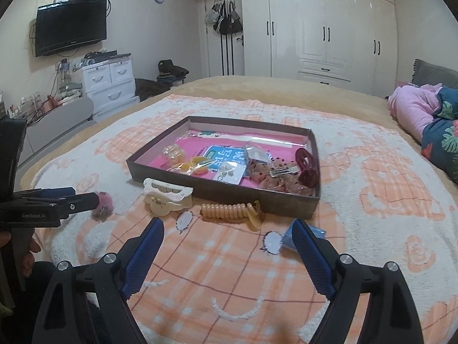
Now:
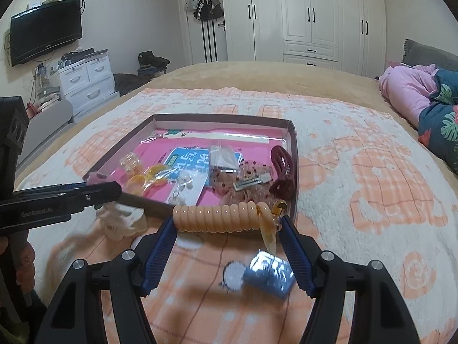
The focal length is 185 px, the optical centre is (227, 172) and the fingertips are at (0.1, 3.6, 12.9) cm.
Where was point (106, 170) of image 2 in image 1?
[144, 160]
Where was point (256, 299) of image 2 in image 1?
[292, 260]
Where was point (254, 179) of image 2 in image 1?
[285, 169]
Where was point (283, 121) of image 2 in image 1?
[305, 130]
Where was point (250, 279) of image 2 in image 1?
[286, 245]
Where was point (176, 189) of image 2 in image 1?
[220, 175]
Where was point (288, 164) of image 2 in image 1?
[311, 162]
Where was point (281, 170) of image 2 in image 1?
[305, 167]
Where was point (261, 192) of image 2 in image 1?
[291, 179]
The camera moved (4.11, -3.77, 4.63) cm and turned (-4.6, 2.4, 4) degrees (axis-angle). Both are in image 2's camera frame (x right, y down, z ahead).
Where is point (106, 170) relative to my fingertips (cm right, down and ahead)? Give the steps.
In image 1: (144, 160)
Lens distortion: too large to triangulate
Depth by eye ≈ 27.1 cm
Right of the camera ≈ -21.2 cm
Down from the camera ≈ -0.2 cm
Offset = (right, down, depth) − fingertips = (-21.2, -0.2, 27.1) − (0.1, 3.6, 12.9) = (-21.3, -3.8, 14.2) cm
Between the fingers? no
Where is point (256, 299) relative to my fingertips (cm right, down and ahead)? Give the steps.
In image 1: (292, 260)
Lens distortion: too large to triangulate
Depth by eye ≈ 13.3 cm
Right of the camera ≈ 2.5 cm
Down from the camera ≈ 11.2 cm
Offset = (right, down, depth) − fingertips = (2.5, 11.2, 13.3) − (0.1, 3.6, 12.9) = (2.4, 7.6, 0.4) cm
Between the fingers? no
